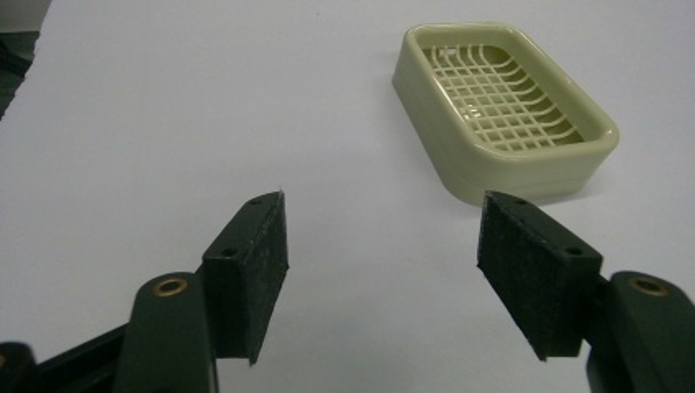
Point to the soap dish. Answer "None" if you can't see it.
Answer: x=502, y=107
What's the distance between the surface at x=446, y=190 and the surface at x=49, y=131? Answer in a sentence.
Answer: The real-world distance between the surface at x=446, y=190 and the surface at x=49, y=131 is approximately 21.2 centimetres.
How much distance separates the camera from the surface at x=92, y=279? Answer in a sentence.
Answer: Seen from the camera, the surface at x=92, y=279 lies at a depth of 14.0 centimetres.
